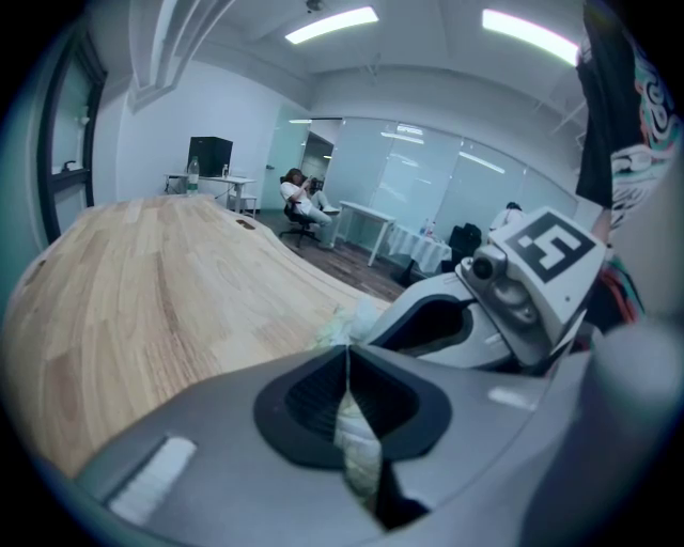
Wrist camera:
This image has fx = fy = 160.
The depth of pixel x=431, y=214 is 236 cm.
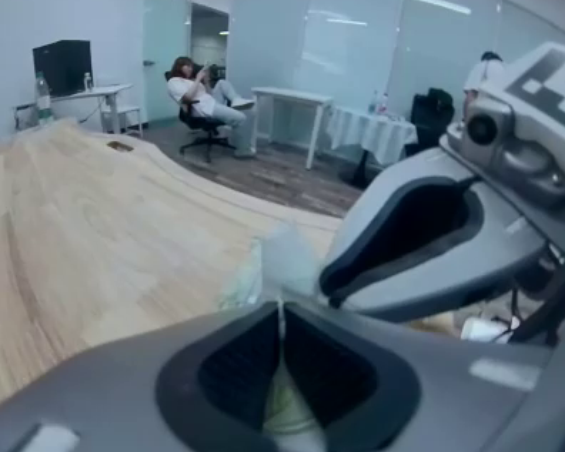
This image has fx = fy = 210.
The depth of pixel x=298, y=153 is 272 cm.
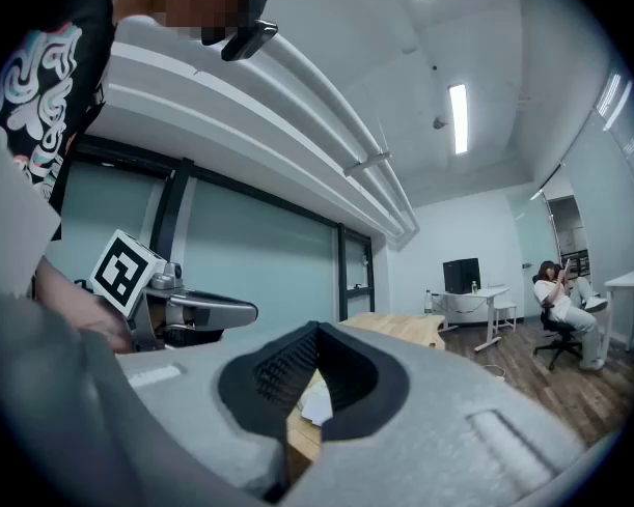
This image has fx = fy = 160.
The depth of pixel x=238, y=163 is 82 cm.
